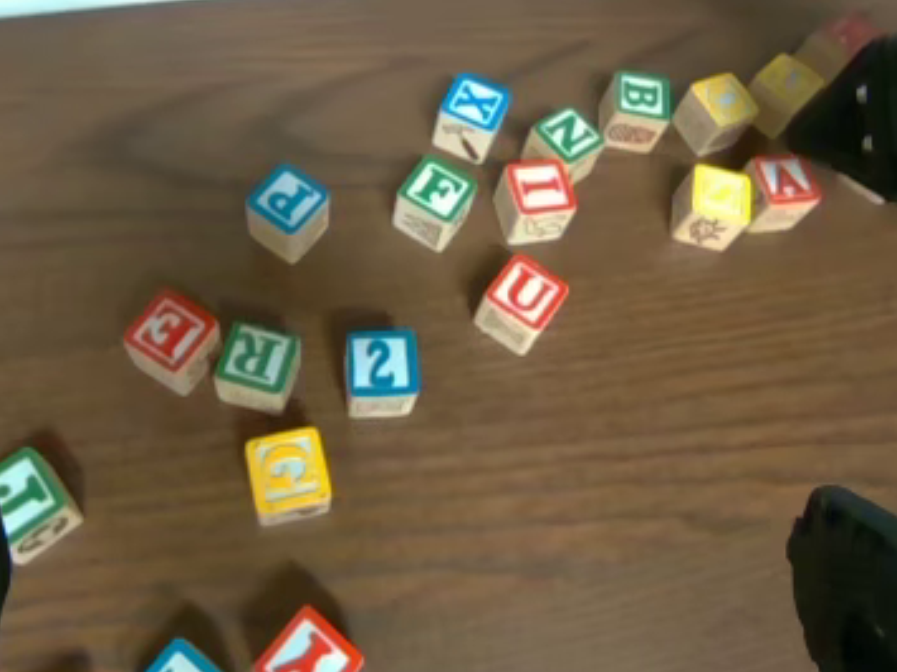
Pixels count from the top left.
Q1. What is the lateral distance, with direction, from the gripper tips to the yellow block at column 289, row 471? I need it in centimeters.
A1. left 4.1 cm

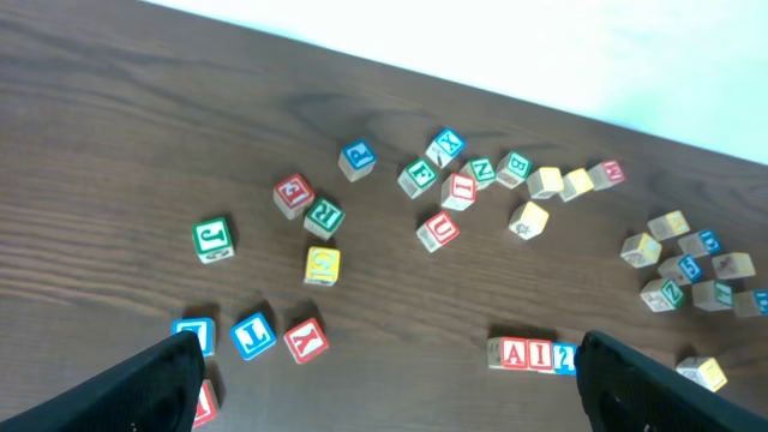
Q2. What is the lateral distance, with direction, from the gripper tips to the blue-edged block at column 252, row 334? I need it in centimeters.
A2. left 11.6 cm

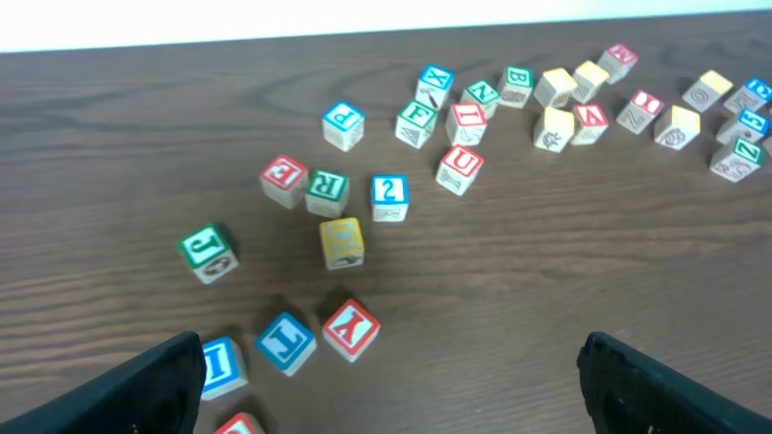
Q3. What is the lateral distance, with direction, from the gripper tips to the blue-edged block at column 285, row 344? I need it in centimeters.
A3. left 7.0 cm

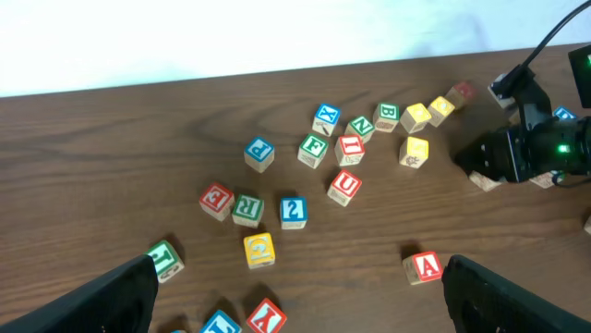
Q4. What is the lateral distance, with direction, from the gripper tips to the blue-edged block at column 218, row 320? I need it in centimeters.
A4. left 7.7 cm

